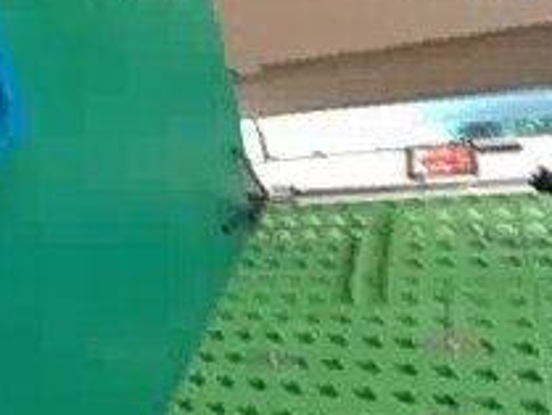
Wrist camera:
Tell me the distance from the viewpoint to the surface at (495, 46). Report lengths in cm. 237.7 cm.
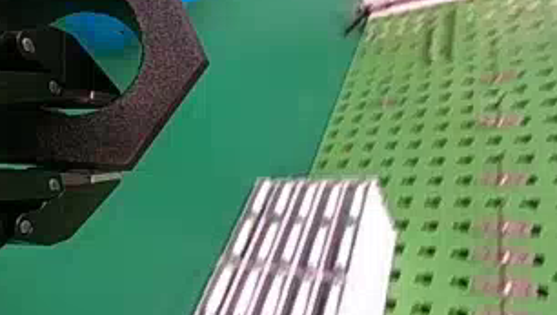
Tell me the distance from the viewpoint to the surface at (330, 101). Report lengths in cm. 100.4 cm.
